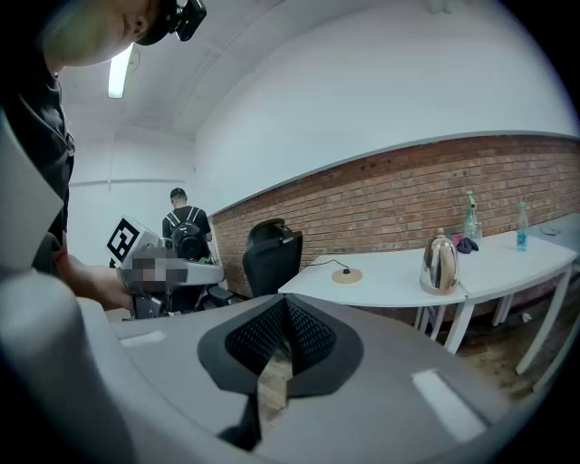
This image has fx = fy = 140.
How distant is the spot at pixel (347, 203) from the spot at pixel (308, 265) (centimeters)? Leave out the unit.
55.8
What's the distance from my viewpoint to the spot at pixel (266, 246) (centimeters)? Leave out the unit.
69.3
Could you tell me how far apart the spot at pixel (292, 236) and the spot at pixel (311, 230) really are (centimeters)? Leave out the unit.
44.2
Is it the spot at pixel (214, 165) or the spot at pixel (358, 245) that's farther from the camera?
spot at pixel (214, 165)
